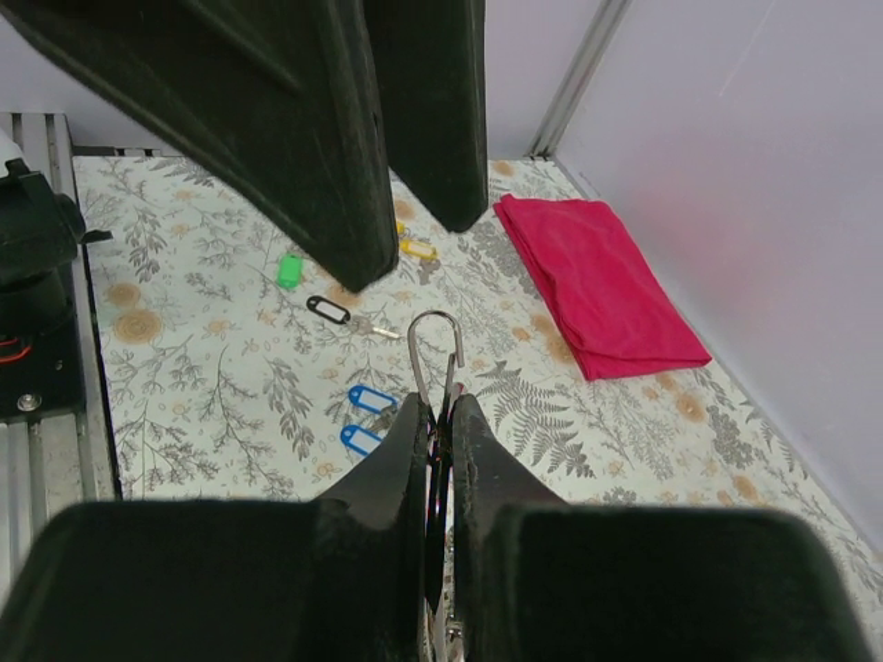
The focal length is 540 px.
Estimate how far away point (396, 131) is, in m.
0.138
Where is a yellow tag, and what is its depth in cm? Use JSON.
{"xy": [418, 248], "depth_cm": 67.3}
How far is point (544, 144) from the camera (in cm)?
97.1
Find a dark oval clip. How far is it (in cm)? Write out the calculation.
Pixel: (326, 309)
Edge pixels: (307, 299), (349, 320)
Size in the image = √((349 - 307)² + (320 - 299)²) = 47 px
True size ≈ 5.0 cm
Depth = focal length · true size / size in the image = 540 · 5.0 / 47 = 57.4 cm
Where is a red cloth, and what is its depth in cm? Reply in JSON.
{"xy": [617, 320], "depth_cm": 68.3}
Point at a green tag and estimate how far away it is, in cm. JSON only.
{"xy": [290, 265], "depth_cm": 58.5}
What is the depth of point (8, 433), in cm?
39.5
